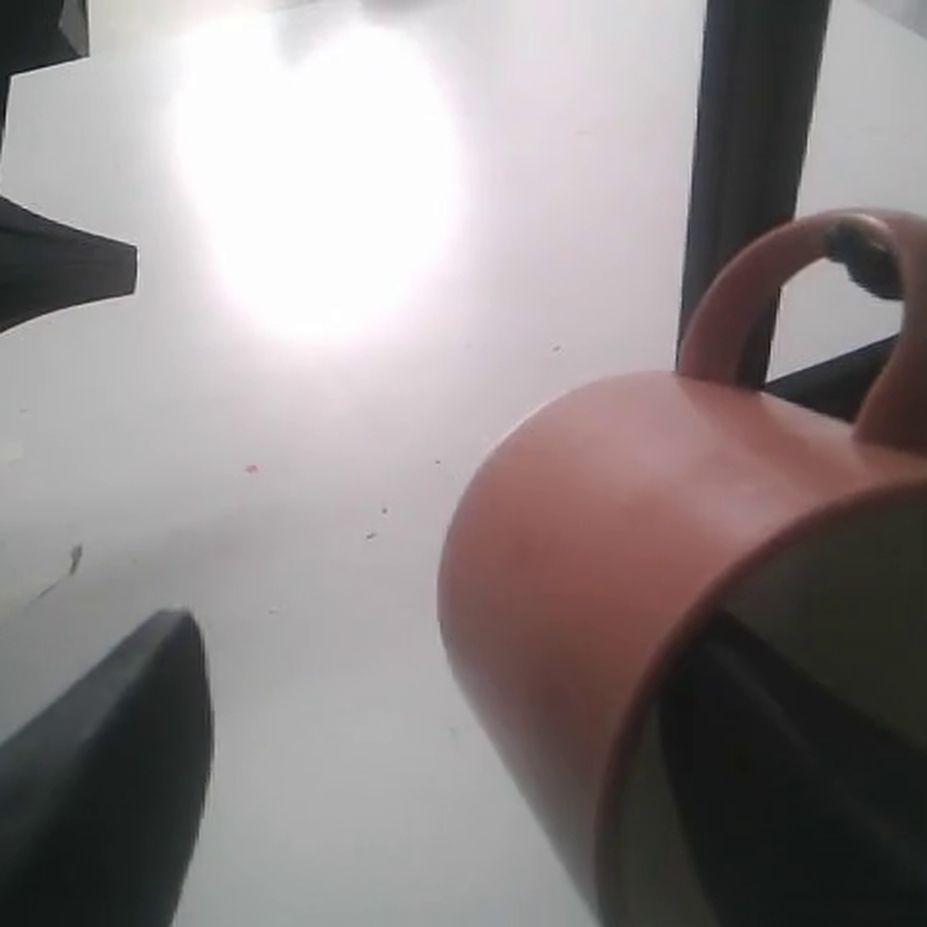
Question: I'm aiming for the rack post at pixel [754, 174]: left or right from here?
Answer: Right.

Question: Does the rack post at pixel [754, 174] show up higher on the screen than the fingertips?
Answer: Yes.

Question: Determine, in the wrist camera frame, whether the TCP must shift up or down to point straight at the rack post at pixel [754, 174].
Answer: Up.

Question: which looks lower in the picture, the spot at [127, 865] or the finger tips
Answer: The spot at [127, 865].

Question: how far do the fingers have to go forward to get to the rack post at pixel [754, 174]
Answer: 3.5 inches.

